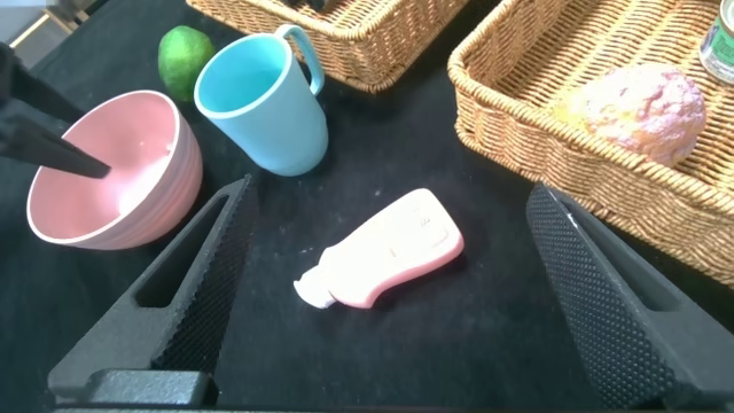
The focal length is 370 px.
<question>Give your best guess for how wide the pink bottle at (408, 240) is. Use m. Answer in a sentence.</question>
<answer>For the pink bottle at (408, 240), the width is 0.045 metres.</answer>
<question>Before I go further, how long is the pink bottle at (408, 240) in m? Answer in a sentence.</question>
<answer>Lengthwise, the pink bottle at (408, 240) comes in at around 0.109 metres.</answer>
